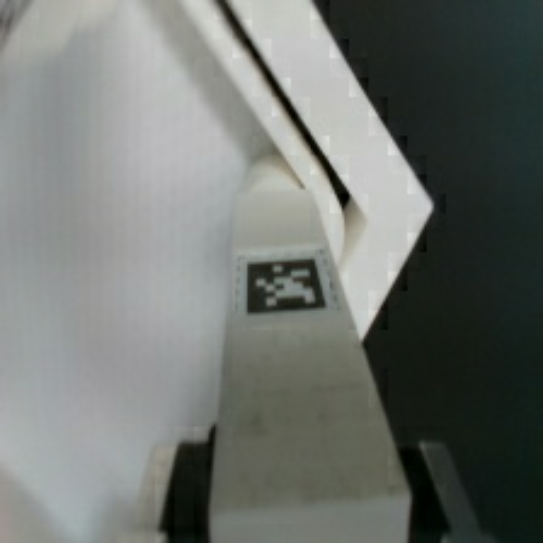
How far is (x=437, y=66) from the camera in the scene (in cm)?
17.7

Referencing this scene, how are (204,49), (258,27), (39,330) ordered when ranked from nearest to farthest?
(258,27) → (204,49) → (39,330)

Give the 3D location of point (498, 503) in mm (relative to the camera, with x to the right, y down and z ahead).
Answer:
(132, 79, 228)

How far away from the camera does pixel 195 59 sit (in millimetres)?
170

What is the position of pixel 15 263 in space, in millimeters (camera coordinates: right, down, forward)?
(-125, -1, 185)

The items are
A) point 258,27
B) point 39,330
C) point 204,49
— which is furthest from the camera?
point 39,330

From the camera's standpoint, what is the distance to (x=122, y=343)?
19.5cm

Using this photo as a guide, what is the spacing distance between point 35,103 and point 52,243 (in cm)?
3.7

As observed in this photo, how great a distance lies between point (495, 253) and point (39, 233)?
0.738ft

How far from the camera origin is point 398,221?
0.526 feet

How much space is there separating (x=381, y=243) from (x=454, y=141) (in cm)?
5.5

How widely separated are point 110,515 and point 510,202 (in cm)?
23.1

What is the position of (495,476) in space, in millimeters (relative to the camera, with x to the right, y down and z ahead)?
(128, 69, 224)

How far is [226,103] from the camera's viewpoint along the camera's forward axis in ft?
0.57

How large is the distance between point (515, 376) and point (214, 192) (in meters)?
0.17

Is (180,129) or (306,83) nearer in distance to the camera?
(306,83)

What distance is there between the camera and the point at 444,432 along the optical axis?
216mm

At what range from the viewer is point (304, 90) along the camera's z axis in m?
0.15

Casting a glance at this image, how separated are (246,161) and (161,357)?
0.238ft

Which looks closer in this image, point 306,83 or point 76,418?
point 306,83

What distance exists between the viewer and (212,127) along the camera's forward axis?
17.6cm

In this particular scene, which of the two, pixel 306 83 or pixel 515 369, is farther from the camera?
pixel 515 369

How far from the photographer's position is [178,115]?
0.17 metres
